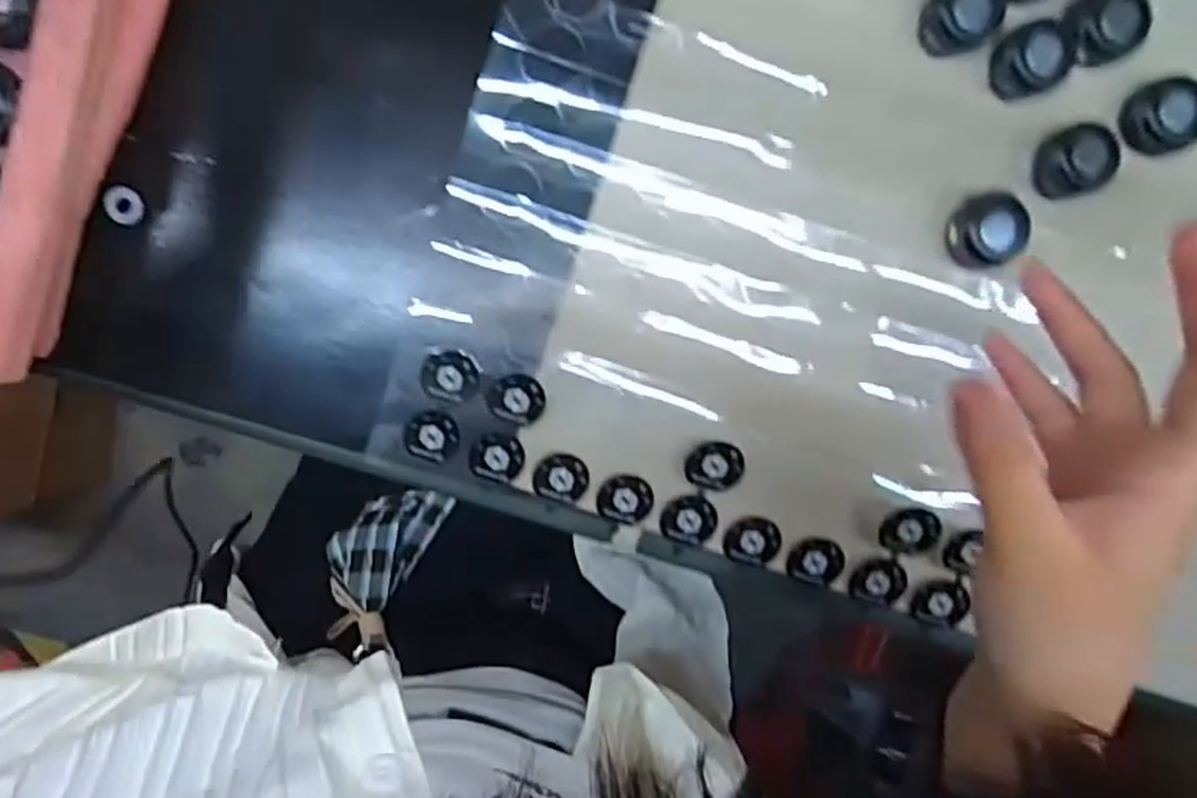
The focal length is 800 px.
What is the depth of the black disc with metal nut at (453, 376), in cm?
33.1
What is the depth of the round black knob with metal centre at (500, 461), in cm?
34.3
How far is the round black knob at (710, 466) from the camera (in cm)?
33.7
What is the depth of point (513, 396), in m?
0.33
